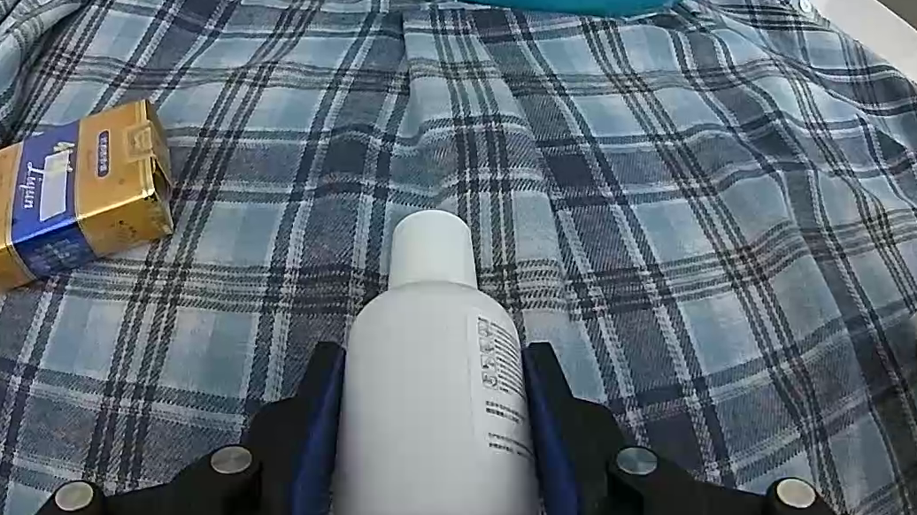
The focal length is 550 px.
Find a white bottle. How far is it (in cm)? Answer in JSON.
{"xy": [435, 471], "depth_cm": 8.3}
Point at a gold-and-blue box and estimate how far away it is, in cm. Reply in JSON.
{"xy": [72, 196], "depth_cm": 14.1}
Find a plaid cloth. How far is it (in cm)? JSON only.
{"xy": [711, 199], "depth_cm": 19.1}
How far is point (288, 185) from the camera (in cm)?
18.0
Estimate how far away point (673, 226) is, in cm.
18.1
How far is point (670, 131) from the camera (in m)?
0.215
